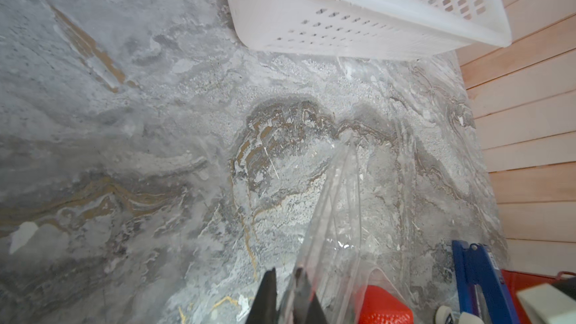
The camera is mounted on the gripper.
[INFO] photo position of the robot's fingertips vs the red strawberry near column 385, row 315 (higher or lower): higher
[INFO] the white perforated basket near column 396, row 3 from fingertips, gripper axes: right: 0.063 m, up: 0.101 m, forward: 0.087 m
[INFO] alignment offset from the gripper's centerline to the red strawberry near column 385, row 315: right: 0.073 m, down: 0.086 m
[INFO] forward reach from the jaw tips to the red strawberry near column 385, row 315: 0.033 m
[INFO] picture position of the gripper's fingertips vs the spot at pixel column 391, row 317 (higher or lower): higher
